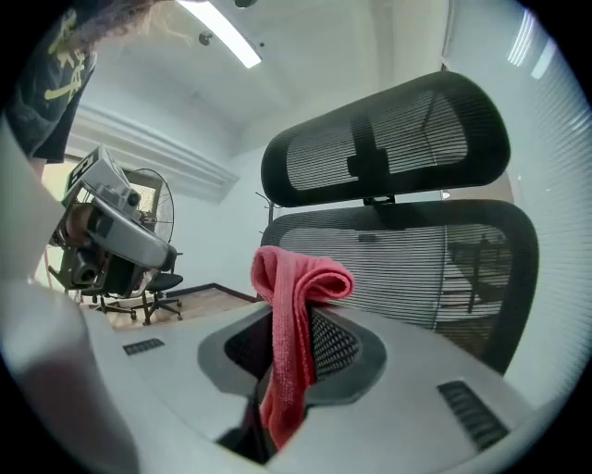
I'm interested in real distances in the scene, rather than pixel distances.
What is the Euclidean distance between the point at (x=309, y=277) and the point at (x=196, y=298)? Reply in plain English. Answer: Estimated: 2.43m.
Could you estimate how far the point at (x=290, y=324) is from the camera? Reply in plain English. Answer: That's 0.08m.
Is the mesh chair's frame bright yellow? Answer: No, its frame is black.
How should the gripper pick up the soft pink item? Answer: Pinch a fold of the fabric between the jaws and lift it gently so it doesn't slip out.
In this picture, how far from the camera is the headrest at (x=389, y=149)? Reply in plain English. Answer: About 0.16m.
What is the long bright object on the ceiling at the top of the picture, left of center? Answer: It is a ceiling light that is switched on.
